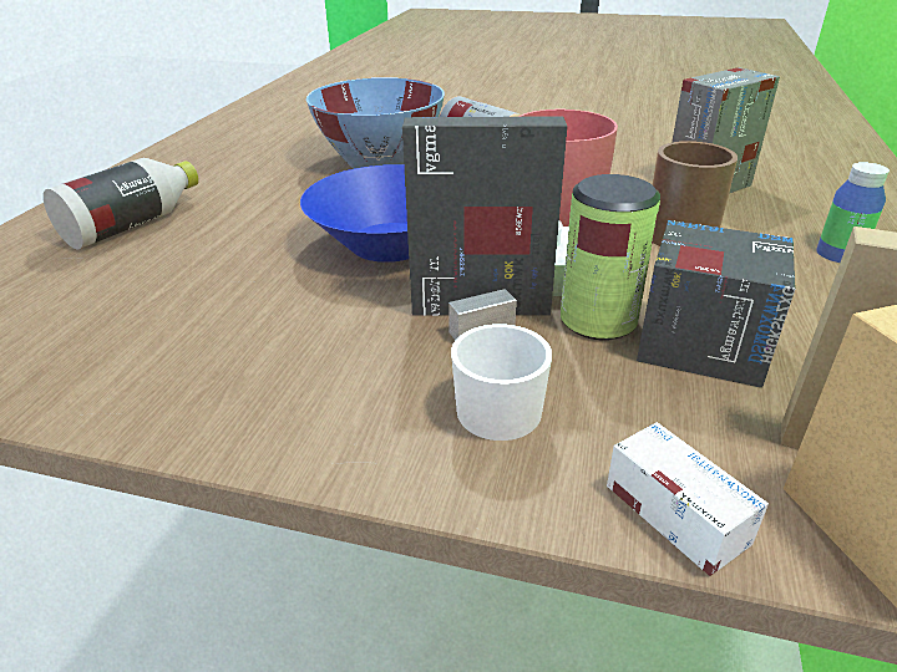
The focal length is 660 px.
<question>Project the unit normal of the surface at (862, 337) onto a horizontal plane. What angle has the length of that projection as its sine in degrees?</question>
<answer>90 degrees</answer>
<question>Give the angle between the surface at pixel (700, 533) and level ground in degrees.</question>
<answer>90 degrees</answer>
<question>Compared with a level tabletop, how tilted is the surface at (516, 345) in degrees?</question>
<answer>86 degrees</answer>
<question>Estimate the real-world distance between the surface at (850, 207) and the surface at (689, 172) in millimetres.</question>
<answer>154mm</answer>
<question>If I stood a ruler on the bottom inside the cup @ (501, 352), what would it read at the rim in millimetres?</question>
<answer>50mm</answer>
